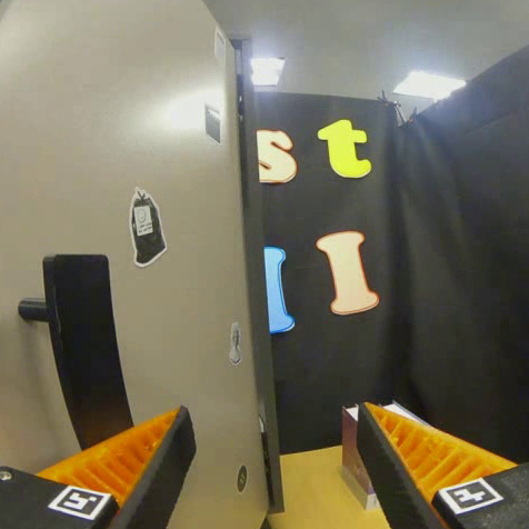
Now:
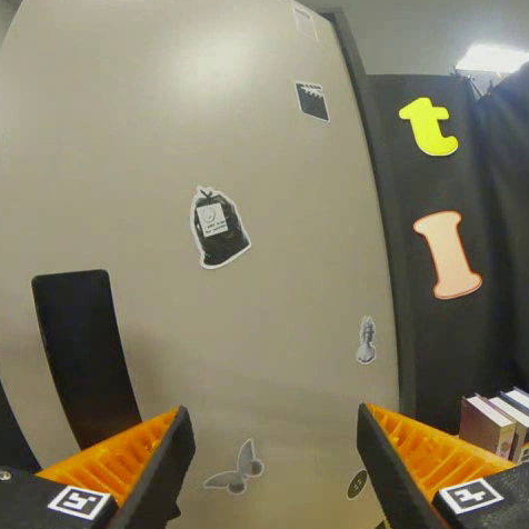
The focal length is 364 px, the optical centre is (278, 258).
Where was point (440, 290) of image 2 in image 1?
[337, 306]
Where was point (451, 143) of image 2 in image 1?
[364, 166]
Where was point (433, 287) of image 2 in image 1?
[331, 302]
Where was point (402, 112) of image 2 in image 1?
[321, 133]
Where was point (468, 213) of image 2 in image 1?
[372, 234]
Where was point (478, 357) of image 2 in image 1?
[373, 368]
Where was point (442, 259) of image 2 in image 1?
[342, 276]
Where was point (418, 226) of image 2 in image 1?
[320, 243]
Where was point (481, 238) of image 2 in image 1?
[383, 258]
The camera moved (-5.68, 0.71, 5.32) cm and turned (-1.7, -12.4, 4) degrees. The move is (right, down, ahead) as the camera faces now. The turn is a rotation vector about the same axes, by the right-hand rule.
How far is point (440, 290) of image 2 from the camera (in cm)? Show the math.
Match in image 1: (337, 306)
Lens distortion: too large to triangulate
Depth by eye: about 105.8 cm
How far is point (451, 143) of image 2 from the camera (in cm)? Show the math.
Match in image 1: (364, 166)
Lens distortion: too large to triangulate
Depth by eye: about 115.5 cm
